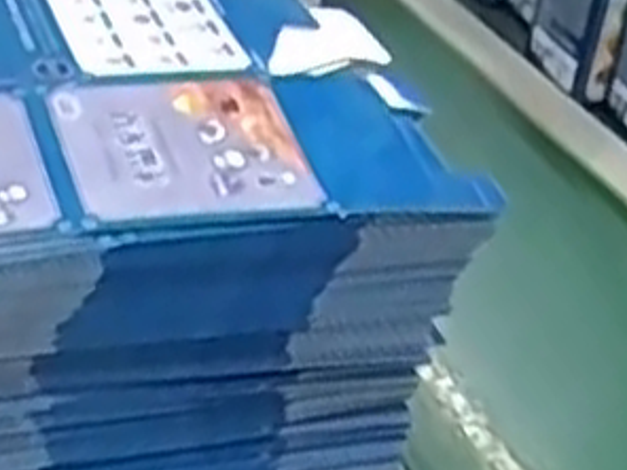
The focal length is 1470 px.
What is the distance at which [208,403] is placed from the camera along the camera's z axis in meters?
0.51

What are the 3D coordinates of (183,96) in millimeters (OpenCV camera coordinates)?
(-45, -48, 509)

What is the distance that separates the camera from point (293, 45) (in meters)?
0.56

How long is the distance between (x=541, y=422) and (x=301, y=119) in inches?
22.76

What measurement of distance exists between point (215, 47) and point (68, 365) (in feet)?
0.46

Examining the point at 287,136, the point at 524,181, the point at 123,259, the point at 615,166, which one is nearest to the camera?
the point at 123,259

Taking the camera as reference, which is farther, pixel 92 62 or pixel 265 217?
pixel 92 62

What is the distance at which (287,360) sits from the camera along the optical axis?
51.1 centimetres

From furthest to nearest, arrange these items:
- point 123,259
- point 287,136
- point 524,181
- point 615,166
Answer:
point 524,181
point 615,166
point 287,136
point 123,259

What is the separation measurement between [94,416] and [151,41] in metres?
0.14

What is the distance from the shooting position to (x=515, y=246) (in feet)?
3.24

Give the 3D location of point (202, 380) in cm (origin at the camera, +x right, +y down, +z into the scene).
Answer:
(-3.9, 5.0, 50.7)

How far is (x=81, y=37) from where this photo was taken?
0.54 m

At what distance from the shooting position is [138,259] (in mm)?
461

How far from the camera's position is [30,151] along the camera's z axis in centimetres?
46.9

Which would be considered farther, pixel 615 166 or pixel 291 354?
pixel 615 166

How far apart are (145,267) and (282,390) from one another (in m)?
0.08

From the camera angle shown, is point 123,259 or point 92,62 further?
point 92,62

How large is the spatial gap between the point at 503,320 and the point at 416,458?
410 mm

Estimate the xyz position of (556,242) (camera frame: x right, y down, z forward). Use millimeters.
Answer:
(159, 5, 981)

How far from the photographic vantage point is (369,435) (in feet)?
1.82

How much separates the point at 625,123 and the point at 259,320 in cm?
48.2

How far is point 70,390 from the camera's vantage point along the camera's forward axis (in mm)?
486
